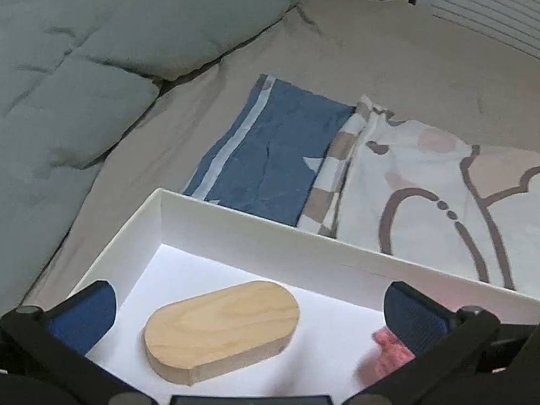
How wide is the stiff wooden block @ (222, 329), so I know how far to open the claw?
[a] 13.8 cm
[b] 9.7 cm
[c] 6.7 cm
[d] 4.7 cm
d

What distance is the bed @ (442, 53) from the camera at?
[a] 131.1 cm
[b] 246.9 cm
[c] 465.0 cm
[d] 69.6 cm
d

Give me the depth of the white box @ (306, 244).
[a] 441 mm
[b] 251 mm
b

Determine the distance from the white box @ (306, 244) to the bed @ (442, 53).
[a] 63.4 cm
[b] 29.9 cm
a

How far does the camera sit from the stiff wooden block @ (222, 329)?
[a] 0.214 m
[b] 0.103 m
a

